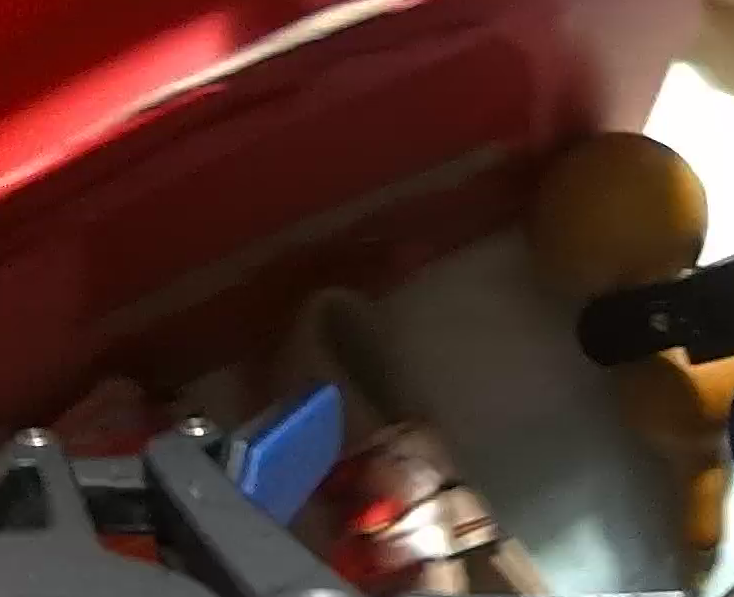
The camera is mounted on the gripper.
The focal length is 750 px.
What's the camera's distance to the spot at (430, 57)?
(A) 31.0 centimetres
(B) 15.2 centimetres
B
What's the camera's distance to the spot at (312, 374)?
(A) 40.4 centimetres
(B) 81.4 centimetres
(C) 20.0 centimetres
C
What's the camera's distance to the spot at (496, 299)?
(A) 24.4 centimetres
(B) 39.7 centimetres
A
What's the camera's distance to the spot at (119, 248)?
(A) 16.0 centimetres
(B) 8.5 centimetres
A
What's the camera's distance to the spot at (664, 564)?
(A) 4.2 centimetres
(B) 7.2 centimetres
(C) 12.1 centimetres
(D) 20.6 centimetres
D
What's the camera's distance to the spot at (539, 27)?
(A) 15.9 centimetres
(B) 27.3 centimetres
A
